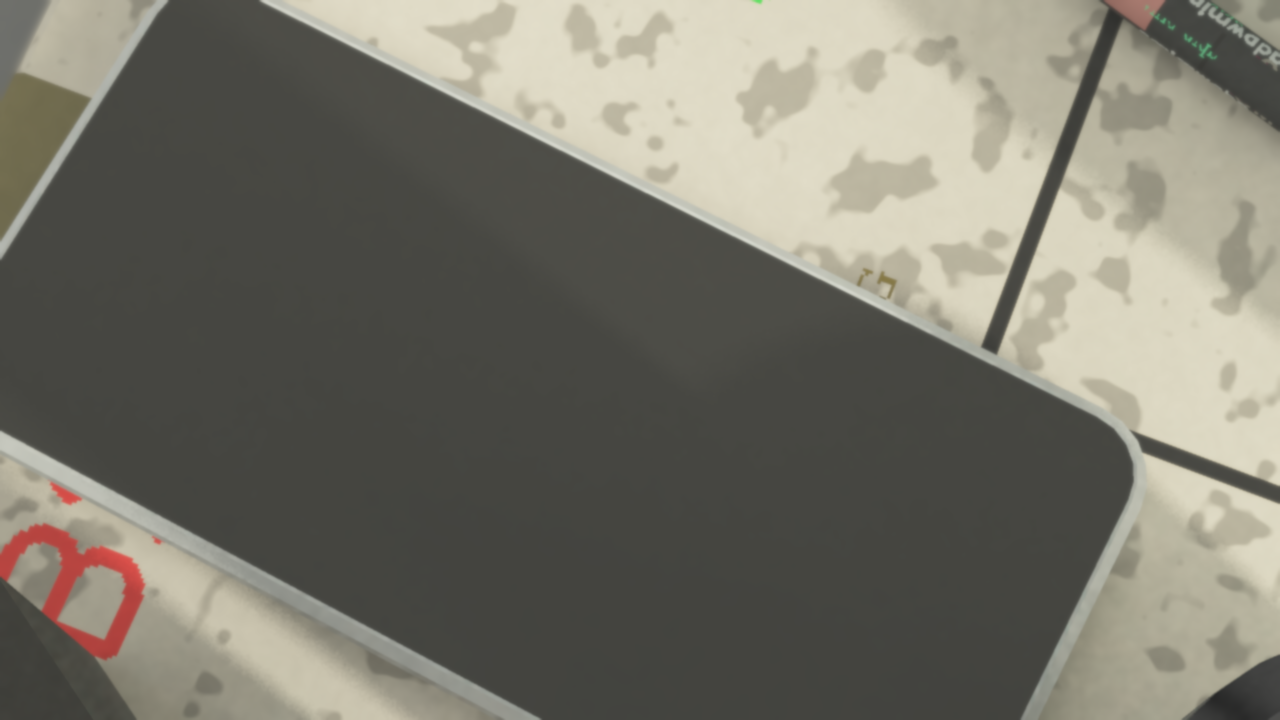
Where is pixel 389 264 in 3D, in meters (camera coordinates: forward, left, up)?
(0.348, 0.034, 0.013)

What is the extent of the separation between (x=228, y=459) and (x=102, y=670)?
0.032 meters

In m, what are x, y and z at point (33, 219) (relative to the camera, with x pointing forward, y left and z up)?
(0.350, 0.082, 0.019)

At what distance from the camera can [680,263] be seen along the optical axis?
0.348m

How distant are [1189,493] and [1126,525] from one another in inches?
0.54

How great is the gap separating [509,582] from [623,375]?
32 mm

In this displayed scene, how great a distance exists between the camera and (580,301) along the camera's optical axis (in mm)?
346

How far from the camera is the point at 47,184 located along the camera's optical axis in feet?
1.154

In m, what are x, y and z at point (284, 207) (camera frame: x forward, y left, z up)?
(0.350, 0.048, 0.021)

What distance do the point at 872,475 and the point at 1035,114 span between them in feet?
0.197

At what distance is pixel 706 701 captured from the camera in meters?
0.331

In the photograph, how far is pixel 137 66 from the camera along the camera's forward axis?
357 mm

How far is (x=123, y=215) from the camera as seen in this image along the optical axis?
0.350 meters

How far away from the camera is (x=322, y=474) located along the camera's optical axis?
34.0 centimetres

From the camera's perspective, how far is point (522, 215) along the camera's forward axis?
0.350 m

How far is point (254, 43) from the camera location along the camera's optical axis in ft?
1.173

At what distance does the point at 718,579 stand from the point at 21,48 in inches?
42.06
